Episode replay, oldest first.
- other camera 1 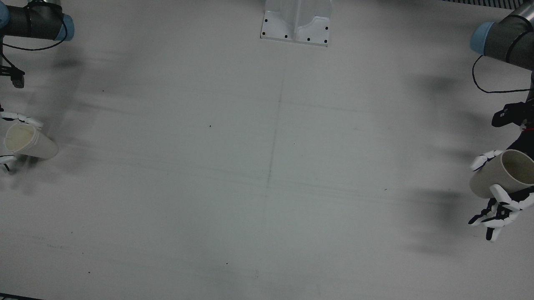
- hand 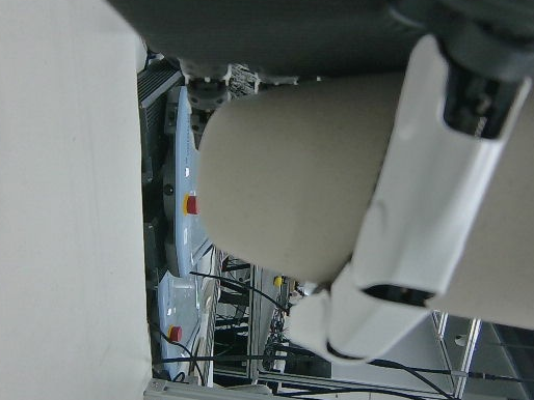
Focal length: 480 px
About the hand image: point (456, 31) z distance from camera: 7.1 centimeters.
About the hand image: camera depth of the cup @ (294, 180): 10.8 centimeters.
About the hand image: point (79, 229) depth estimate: 46.5 centimeters.
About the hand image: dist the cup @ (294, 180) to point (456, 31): 4.8 centimeters.
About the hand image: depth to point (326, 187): 10.5 centimeters.
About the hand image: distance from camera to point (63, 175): 42.8 centimeters.
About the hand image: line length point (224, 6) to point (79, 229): 42.6 centimeters.
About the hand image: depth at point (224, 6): 8.0 centimeters.
